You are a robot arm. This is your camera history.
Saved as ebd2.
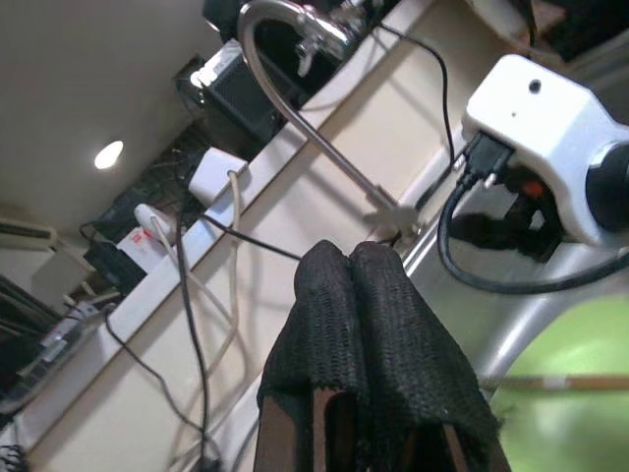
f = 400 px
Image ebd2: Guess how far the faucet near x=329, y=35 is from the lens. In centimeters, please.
34.1 cm.
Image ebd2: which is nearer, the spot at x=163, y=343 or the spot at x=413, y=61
The spot at x=163, y=343.
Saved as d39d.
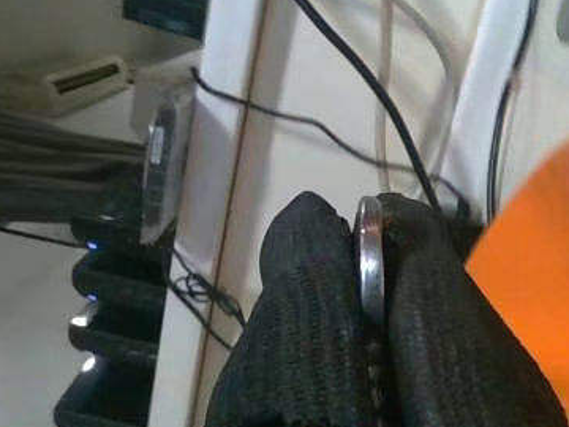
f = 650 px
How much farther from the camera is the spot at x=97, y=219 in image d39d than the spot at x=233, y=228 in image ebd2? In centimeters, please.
12.6 cm.
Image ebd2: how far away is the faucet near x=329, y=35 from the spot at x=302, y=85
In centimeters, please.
34.6 cm.
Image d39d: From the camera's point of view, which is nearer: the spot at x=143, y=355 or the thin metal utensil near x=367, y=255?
The thin metal utensil near x=367, y=255.
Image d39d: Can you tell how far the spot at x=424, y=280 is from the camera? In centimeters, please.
7.4 cm.
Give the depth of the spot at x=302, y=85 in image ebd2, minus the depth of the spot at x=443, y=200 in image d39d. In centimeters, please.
18.1 cm.
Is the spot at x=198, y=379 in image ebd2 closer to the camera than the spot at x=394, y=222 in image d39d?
No.
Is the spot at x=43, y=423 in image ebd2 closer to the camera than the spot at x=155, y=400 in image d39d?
Yes.
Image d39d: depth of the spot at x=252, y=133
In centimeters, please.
52.9 cm.
